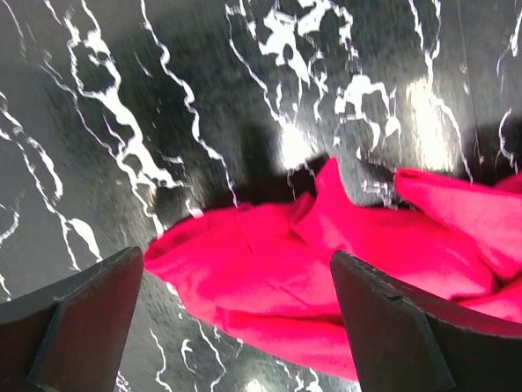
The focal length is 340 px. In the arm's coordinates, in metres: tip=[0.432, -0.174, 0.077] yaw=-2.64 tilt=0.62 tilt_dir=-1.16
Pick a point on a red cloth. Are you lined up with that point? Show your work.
Red cloth: pixel (246, 268)
Going straight down, the gripper lands at: (234, 238)
Error right in the image ≈ 0.007 m
Error up in the image ≈ -0.015 m
Image right, in the arm's axes = (cos(yaw), sin(yaw)) = (cos(-2.64), sin(-2.64)) = (-0.877, -0.481)
Image up, in the arm's axes = (-sin(yaw), cos(yaw)) = (0.481, -0.877)
Move = error right × image right + error up × image up = 0.007 × (-0.877, -0.481) + (-0.015) × (0.481, -0.877) = (-0.013, 0.010) m
New position = tip + move = (0.432, -0.174) + (-0.013, 0.010) = (0.419, -0.164) m
Distance to move = √((-0.013)² + 0.010²) = 0.016 m
Lined up (within 0.02 m)? 0.016 < 0.02, so yes
